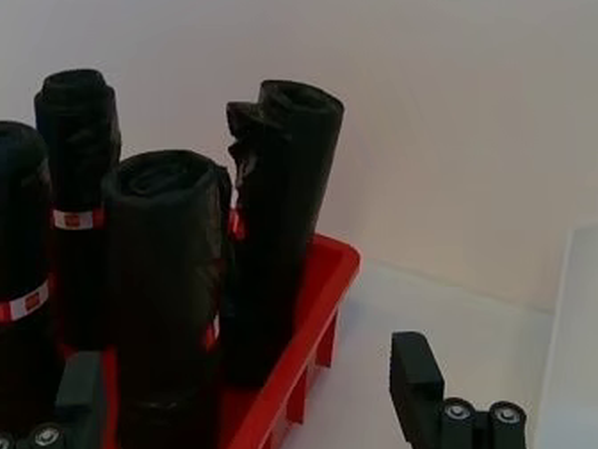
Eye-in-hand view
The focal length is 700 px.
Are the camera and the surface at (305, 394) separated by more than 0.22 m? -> yes
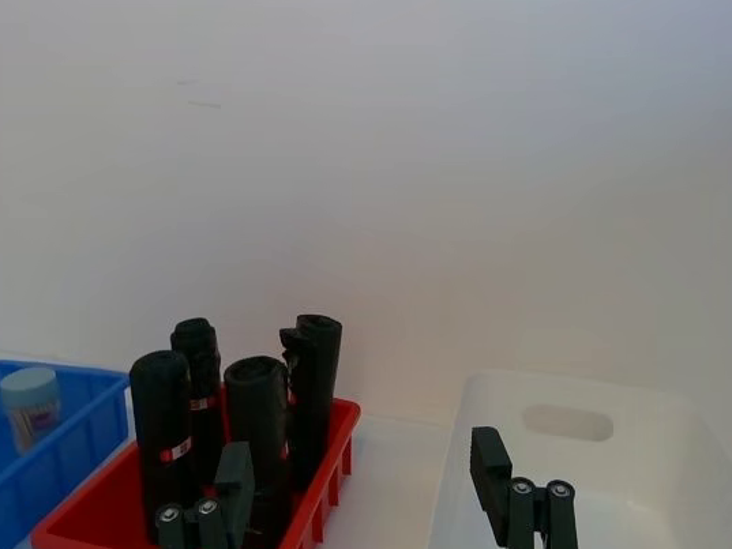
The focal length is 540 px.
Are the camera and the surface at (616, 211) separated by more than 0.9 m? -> no
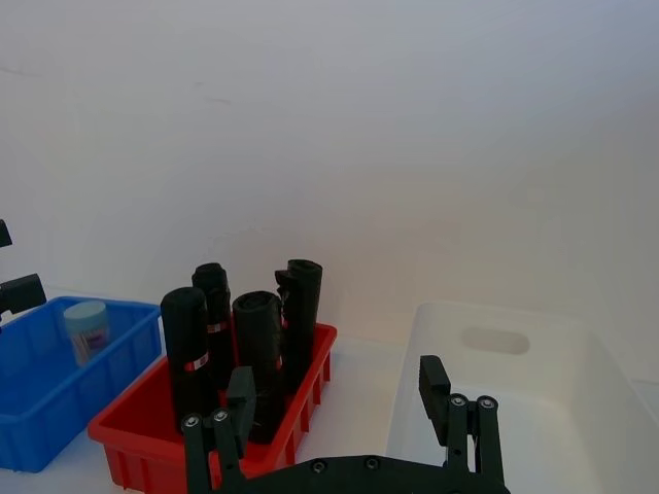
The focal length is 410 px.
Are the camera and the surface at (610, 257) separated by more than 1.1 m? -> no
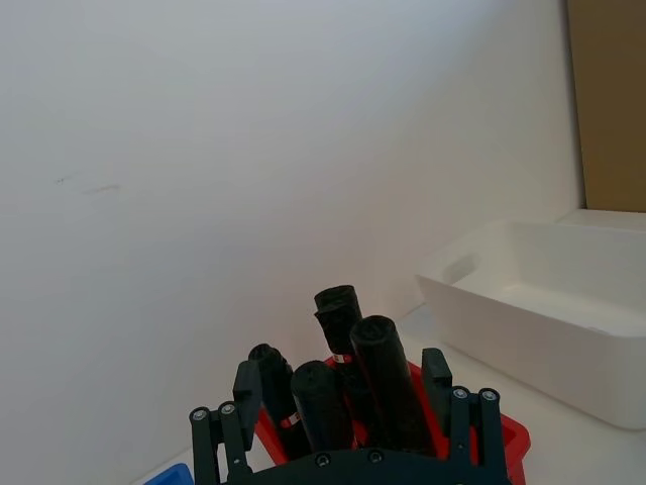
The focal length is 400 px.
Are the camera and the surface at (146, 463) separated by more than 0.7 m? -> no
